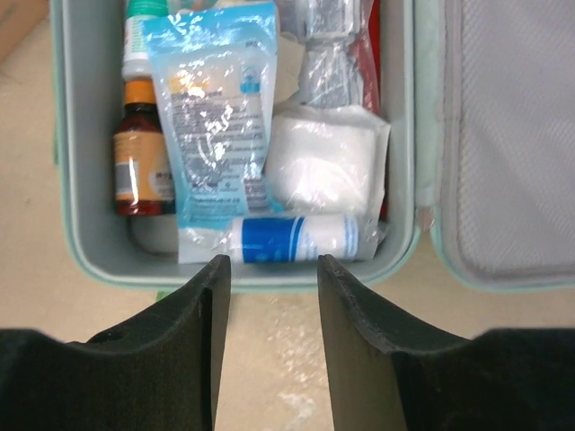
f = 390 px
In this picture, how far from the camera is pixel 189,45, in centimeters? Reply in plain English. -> It's 26.5 cm away.
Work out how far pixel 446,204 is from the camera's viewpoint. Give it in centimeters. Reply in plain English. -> I'd estimate 22.7 cm.
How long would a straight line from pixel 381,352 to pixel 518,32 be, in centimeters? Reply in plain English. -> Approximately 25.6 cm.
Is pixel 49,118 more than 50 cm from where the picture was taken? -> No.
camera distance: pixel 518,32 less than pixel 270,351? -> Yes.
